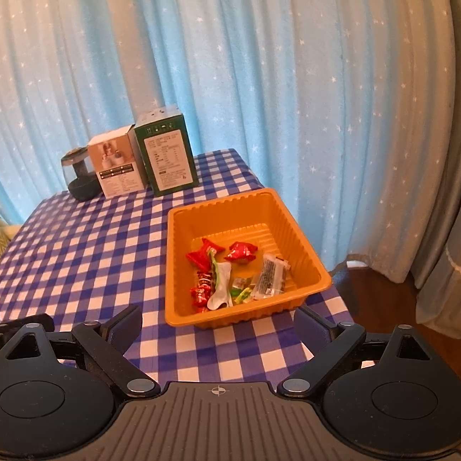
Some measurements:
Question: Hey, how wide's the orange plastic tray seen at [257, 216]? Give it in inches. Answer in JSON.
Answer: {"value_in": 8.5}

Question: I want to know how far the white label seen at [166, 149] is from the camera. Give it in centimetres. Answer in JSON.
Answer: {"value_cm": 63.4}

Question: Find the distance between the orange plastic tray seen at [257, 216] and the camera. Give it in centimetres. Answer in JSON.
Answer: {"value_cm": 53.0}

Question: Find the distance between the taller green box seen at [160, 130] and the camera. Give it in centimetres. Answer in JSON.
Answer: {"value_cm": 59.9}

